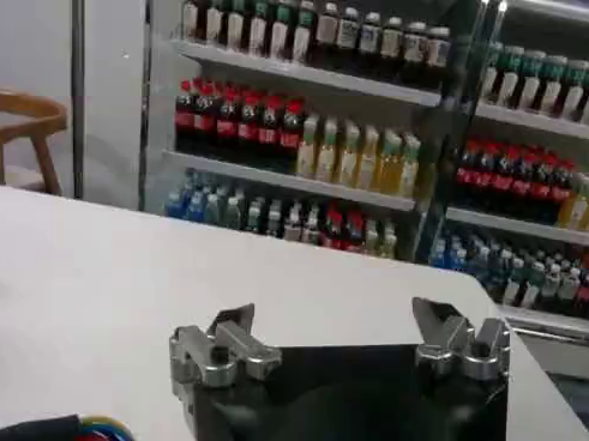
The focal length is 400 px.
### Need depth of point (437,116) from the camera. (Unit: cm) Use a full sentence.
From where the picture was taken, point (437,116) is about 129.5 centimeters away.

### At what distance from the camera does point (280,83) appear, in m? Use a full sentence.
The range from the camera to point (280,83) is 1.613 meters.

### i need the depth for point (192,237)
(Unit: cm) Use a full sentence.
Along the camera's viewing axis, point (192,237) is 63.1 centimeters out.

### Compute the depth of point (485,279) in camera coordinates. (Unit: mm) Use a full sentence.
From the lens, point (485,279) is about 1430 millimeters away.

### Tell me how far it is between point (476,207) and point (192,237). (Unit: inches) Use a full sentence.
Point (476,207) and point (192,237) are 42.9 inches apart.

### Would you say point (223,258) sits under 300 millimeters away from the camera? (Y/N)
N

